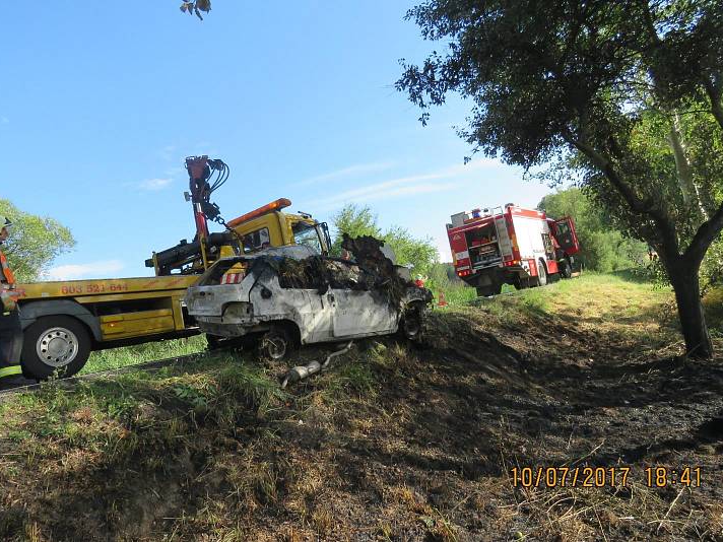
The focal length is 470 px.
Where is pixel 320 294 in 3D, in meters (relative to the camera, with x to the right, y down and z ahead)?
(-0.57, 0.33, 6.49)

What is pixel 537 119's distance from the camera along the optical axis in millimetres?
8571

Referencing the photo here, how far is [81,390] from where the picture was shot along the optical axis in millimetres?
4395

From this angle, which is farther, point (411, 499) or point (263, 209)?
point (263, 209)

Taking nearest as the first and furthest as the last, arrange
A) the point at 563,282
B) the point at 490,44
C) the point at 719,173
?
the point at 490,44 < the point at 719,173 < the point at 563,282

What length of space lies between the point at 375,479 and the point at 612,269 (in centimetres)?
4078

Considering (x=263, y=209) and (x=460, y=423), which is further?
(x=263, y=209)

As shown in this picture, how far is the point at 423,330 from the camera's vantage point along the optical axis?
815cm

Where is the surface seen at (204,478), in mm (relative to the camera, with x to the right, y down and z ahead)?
(-1278, 1689, 3831)

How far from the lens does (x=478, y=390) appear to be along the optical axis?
6871 mm

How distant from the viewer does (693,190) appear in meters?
12.2

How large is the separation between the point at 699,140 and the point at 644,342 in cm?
546

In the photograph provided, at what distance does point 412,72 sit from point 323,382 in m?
5.73

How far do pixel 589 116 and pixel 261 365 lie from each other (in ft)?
24.9

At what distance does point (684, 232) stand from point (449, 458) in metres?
8.41

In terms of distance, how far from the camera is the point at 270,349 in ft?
19.8

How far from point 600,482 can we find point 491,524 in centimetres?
130

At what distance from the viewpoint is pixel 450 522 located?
12.5 feet

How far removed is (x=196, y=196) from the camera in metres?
10.4

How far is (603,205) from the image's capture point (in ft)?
34.3

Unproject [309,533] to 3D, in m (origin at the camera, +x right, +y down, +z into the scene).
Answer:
(-0.39, 1.96, 3.53)

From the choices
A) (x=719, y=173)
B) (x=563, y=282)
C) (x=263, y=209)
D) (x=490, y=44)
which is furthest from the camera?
(x=563, y=282)

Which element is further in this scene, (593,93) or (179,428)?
(593,93)
